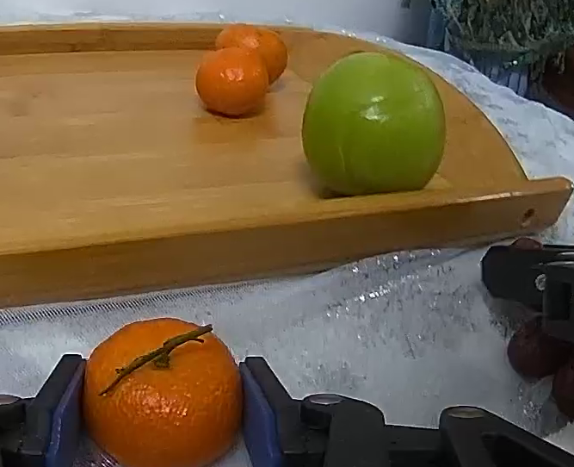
**Find the distance between the spot at (243, 299) and the camera. In cm, please. Number only.**
20.7

**Which one's further back, the tangerine at (164, 397) or the tray at (33, 268)?**
tray

**Range to the spot at (478, 60) (cm)? Number only.**
76.5

**How do the spot at (89, 250) and the spot at (208, 195) compare, which is closer to the camera?**
spot at (89, 250)

**how far away is the spot at (243, 299) from the tangerine at (164, 397)
In cm, please. Number only.**
7.8

**I need the actual distance from the tray at (33, 268) to the spot at (89, 250), not the on-screen one. In cm, please. Number only.**
1.7

**In three-dimensional space, how far apart are the spot at (384, 228) and the spot at (478, 60) (cm)? Number only.**
61.1

**Distance of the spot at (110, 373) from the lens (cm)? Number only.**
13.5

